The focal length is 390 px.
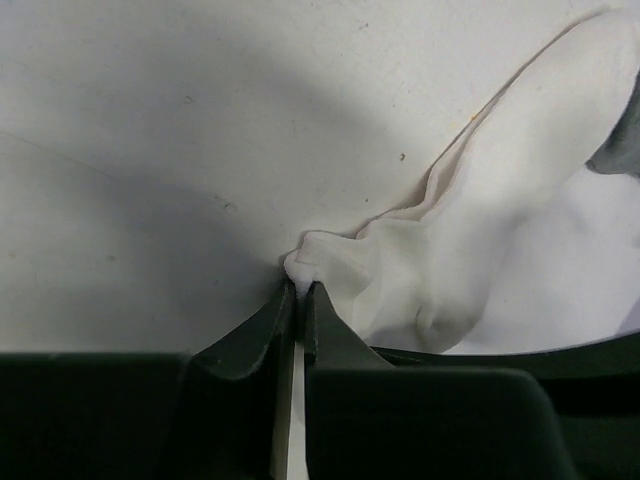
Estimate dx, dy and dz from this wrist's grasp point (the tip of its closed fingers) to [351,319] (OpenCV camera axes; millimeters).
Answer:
(20, 15, 16)

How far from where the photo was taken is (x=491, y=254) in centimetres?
20.6

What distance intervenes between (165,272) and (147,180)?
0.030 meters

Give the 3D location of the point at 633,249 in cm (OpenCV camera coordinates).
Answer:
(34.8, 0.8, 42.7)

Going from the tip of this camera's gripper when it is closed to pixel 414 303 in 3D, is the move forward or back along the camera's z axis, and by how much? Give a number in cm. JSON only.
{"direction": "forward", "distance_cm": 3.6}

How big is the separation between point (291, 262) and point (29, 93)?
0.089 meters

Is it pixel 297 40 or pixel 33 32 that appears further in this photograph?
pixel 297 40

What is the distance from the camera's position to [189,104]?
0.342ft

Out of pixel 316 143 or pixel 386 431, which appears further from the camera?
pixel 316 143

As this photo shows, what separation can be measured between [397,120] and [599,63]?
119mm

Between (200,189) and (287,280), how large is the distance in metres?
0.046

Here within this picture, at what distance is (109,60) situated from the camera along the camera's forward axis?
0.090 meters

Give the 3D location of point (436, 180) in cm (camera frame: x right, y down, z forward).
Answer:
(5.1, -2.7, 16.9)

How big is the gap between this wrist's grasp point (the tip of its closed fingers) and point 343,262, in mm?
18

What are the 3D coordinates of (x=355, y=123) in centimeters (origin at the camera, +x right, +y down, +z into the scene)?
(1.3, -4.2, 13.8)

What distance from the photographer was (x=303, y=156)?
132 mm

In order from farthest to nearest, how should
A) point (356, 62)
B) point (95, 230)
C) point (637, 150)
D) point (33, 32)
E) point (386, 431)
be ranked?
point (637, 150), point (356, 62), point (95, 230), point (33, 32), point (386, 431)

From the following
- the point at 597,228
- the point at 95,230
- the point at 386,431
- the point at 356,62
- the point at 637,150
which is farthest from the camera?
the point at 597,228

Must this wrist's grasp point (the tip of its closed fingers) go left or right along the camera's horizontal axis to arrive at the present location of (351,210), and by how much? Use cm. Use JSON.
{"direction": "right", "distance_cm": 1.9}

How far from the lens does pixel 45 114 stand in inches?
3.44

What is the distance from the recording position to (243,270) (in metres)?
0.137

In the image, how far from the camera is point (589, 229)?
32.0 centimetres

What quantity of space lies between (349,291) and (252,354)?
0.269 ft

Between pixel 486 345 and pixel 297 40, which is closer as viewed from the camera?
pixel 297 40

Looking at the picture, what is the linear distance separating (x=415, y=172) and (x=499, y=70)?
0.059 m

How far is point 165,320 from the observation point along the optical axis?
128 mm

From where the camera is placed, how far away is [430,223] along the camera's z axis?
6.41 inches
